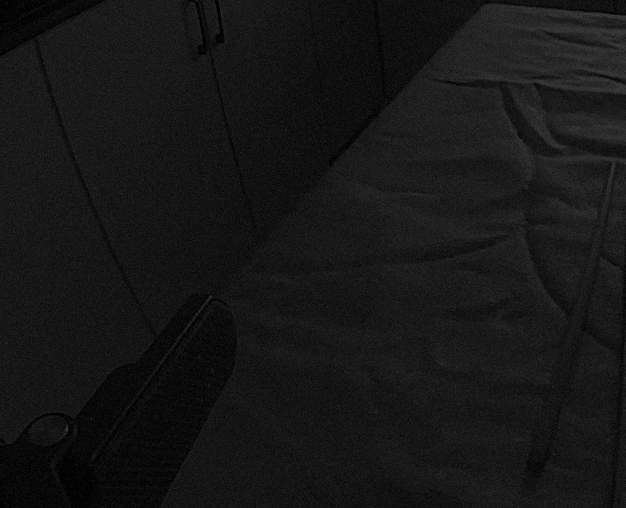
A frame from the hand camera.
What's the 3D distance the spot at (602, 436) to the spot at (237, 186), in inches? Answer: 47 inches
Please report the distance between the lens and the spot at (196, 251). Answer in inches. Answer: 50 inches
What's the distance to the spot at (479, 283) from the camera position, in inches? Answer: 13 inches
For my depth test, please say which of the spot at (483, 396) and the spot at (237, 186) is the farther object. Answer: the spot at (237, 186)
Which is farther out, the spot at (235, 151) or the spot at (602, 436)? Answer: the spot at (235, 151)
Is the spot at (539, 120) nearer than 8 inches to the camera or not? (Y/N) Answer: N
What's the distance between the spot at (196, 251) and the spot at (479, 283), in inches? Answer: 40 inches
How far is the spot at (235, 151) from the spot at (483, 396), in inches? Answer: 44 inches
